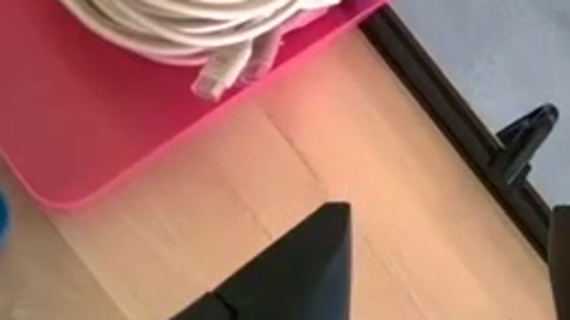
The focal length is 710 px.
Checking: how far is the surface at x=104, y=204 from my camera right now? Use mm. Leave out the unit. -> 428
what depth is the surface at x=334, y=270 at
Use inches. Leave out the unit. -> 3.4
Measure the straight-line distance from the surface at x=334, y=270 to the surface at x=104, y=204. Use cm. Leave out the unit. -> 35.8
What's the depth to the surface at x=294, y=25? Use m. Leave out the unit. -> 0.426
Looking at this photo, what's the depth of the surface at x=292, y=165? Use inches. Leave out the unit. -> 18.4
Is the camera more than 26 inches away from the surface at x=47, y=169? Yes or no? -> No
